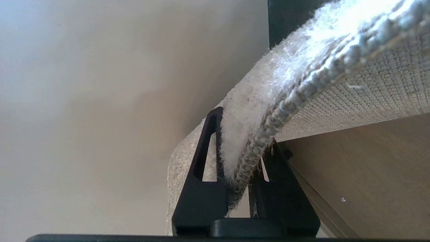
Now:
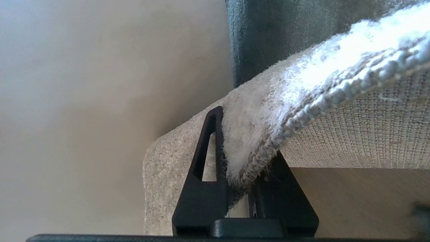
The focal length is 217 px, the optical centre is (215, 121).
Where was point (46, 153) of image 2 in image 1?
[120, 101]
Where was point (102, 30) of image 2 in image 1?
out of view
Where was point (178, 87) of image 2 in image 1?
[244, 29]
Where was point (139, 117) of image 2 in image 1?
[204, 63]
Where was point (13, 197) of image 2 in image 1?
[93, 147]
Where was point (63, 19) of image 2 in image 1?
out of view
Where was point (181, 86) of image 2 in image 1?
[247, 27]
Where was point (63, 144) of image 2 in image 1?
[135, 92]
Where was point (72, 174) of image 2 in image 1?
[141, 126]
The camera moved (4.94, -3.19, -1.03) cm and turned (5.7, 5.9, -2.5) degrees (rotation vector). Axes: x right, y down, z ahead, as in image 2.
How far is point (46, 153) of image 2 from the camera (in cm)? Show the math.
In image 1: (120, 101)
Lens distortion: small
With the camera's turn undone = (120, 101) rotated by (-5.7, -5.9, 2.5) degrees = (93, 117)
Shift in x = 93 − 46 = 47 px
Pixels from centre = 93 − 215 = -122 px
Depth = (focal length × move right − pixels from centre × move ahead) ÷ shift = (217 × 4.94 − (-122) × (-1.03)) ÷ 47 = (1071.98 − 125.66) ÷ 47 = 946.32 ÷ 47 = 20.1 cm
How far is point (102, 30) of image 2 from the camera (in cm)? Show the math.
In image 1: out of view, so can't triangulate
Depth by eye ≈ 16.6 cm
